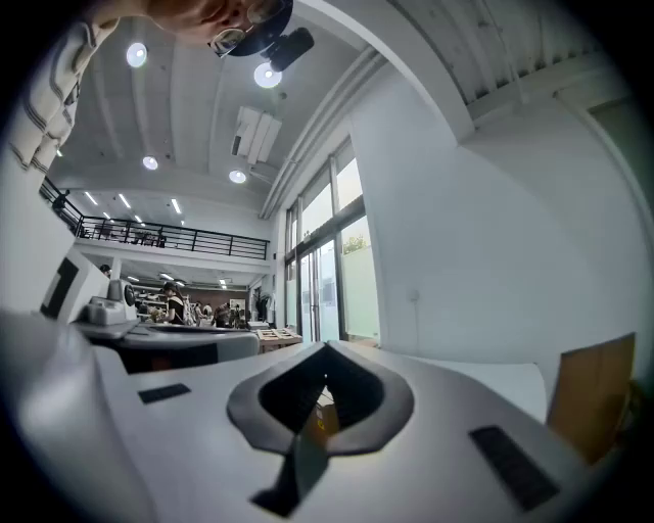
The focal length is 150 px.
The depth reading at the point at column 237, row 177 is 12.8 ft.
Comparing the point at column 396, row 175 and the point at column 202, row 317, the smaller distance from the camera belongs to the point at column 396, row 175.
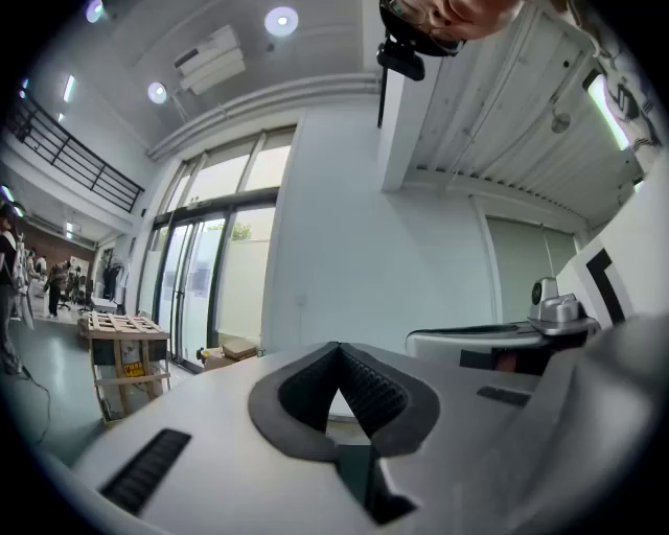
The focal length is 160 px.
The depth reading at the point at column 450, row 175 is 4.6 ft.
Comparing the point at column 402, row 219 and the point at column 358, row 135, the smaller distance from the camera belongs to the point at column 402, row 219.
